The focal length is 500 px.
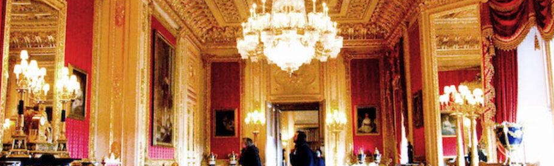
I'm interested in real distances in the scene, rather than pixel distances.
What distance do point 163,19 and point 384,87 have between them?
6183mm

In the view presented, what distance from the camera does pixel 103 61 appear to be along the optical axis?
26.8ft

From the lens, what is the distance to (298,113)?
68.3 feet

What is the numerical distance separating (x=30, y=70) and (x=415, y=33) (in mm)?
7339

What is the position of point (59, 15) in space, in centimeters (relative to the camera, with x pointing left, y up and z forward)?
(292, 90, 680)

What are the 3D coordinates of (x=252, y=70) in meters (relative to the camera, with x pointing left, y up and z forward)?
(0.65, 0.33, 13.63)

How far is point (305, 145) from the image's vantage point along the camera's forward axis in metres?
8.39

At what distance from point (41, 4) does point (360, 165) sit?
8674mm

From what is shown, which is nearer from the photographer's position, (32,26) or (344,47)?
(32,26)

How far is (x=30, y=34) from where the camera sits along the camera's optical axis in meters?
6.20

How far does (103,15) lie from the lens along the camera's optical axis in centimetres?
834

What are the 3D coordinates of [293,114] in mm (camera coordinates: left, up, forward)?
(-675, -1317, 20663)

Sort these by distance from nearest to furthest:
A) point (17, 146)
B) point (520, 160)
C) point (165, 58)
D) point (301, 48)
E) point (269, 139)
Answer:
point (17, 146)
point (301, 48)
point (520, 160)
point (165, 58)
point (269, 139)

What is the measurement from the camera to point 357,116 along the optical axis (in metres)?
13.3

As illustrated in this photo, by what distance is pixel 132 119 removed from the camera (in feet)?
26.8

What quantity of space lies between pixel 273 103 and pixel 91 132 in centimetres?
653

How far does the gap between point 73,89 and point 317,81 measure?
7640mm

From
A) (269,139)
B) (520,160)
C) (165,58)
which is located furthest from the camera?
(269,139)

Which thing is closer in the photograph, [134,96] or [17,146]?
[17,146]

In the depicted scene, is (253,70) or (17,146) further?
(253,70)

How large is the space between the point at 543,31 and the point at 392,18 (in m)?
5.10

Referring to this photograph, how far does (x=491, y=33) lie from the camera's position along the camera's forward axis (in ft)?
26.5

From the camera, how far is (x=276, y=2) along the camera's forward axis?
7.50 m
